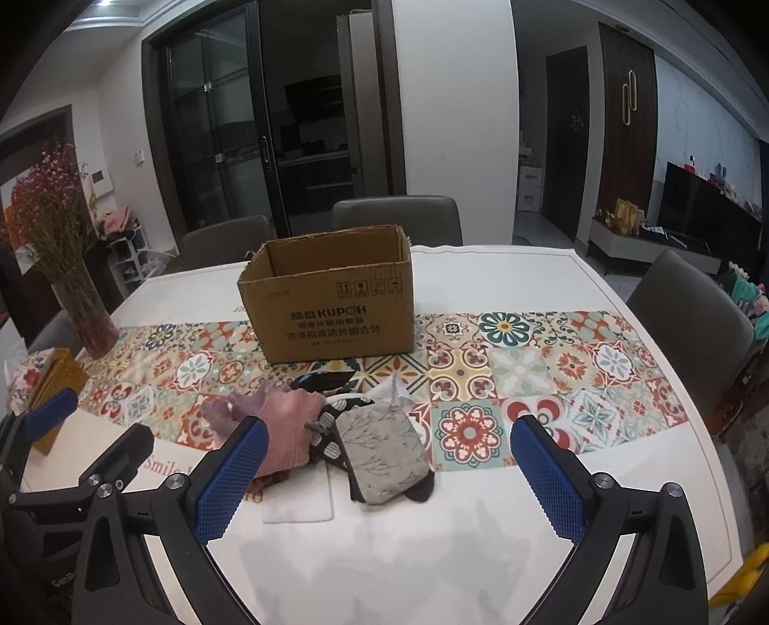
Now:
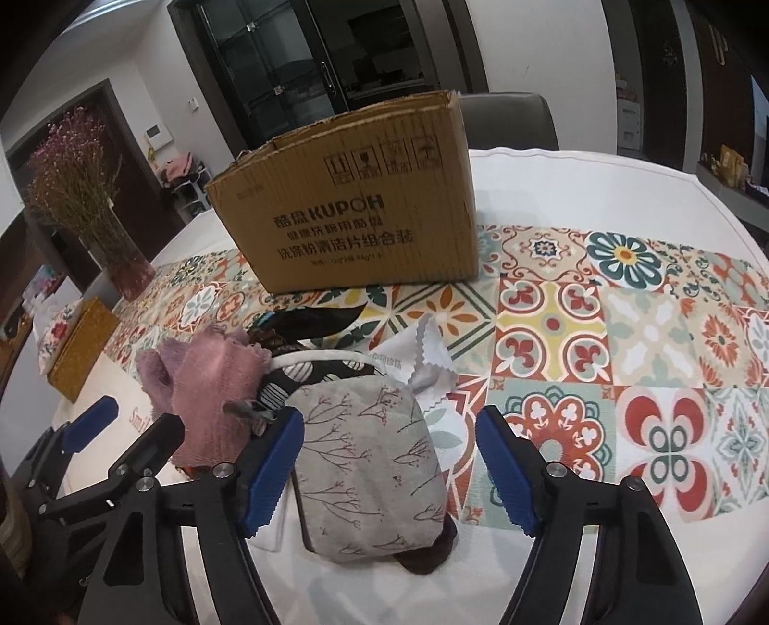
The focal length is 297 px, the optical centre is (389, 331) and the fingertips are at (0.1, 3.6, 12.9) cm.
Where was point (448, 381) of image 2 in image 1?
[409, 407]
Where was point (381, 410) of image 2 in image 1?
[391, 415]
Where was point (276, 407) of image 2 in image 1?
[327, 426]
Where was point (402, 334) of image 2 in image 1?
[381, 384]
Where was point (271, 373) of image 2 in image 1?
[325, 407]
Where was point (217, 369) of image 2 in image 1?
[291, 406]
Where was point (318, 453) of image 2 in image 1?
[359, 444]
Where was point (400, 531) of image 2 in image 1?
[411, 470]
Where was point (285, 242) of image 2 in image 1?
[295, 329]
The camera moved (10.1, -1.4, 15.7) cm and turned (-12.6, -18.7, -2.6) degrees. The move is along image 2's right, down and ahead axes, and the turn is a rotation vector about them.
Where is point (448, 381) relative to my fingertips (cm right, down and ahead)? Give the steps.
Match in image 1: (409, 407)
Lens distortion: small
Without the rotation = (409, 407) rotated by (12.6, 18.7, 2.6) degrees = (508, 346)
Disparity in x = 508 - 448 = 60 px
Pixels from centre = 508 - 389 = 119 px
Depth = (focal length × move right - pixels from centre × move ahead) / disparity = (297 × 10.1 - 119 × 15.7) / 60 = (2999.7 - 1868.3) / 60 = 1131.4 / 60 = 18.9 cm
Right of the camera ≈ 3.8 cm
Down from the camera ≈ 3.3 cm
Offset = (right, down, depth) - fingertips = (3.8, 3.3, 18.9) - (0.1, 3.6, 12.9) = (3.7, -0.3, 6.0) cm
Between the fingers? no
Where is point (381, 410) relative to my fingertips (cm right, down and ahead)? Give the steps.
Match in image 1: (391, 415)
Lens distortion: small
Without the rotation = (391, 415) rotated by (12.6, 18.7, 2.6) degrees = (488, 352)
Disparity in x = 488 - 381 = 107 px
Pixels from centre = 488 - 389 = 99 px
Depth = (focal length × move right - pixels from centre × move ahead) / disparity = (297 × 10.1 - 99 × 15.7) / 107 = (2999.7 - 1554.3) / 107 = 1445.4 / 107 = 13.5 cm
Right of the camera = (x - centre x) × depth / focal length = (381 - 389) × 13.5 / 297 = -0.4 cm
Down from the camera = (y - centre y) × depth / focal length = (410 - 331) × 13.5 / 297 = 3.6 cm
Offset = (right, down, depth) - fingertips = (-0.4, 3.6, 13.5) - (0.1, 3.6, 12.9) = (-0.5, 0.0, 0.6) cm
Between the fingers? maybe
